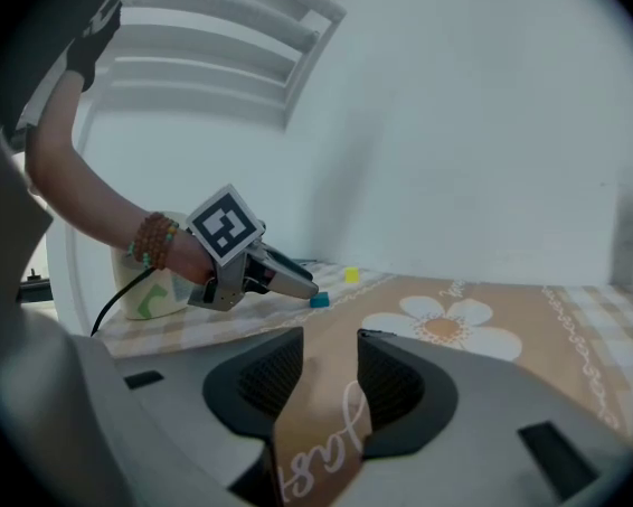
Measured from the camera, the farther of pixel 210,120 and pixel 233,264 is pixel 210,120.
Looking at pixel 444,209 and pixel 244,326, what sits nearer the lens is pixel 244,326.
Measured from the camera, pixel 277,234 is 81.8 centimeters away.
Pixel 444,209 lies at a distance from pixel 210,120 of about 96.8 centimeters.
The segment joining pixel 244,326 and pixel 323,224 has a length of 47.1 centimeters.
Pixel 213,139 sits 60.7 centimeters from the camera.
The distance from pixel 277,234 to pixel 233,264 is 64.7 centimeters.
